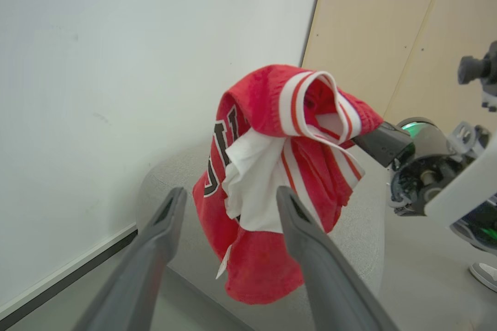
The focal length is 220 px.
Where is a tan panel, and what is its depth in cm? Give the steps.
Location: (391, 46)
Opposite edges: (314, 20), (407, 58)
Span in the image = √((407 - 314)² + (58 - 20)²) = 100 px
True span ≈ 53.6 cm
Distance from the camera = focal length · true span / span in the image = 220 · 53.6 / 100 = 117.9 cm
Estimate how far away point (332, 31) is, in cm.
126.8
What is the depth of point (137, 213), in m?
0.590
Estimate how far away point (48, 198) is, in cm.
48.2
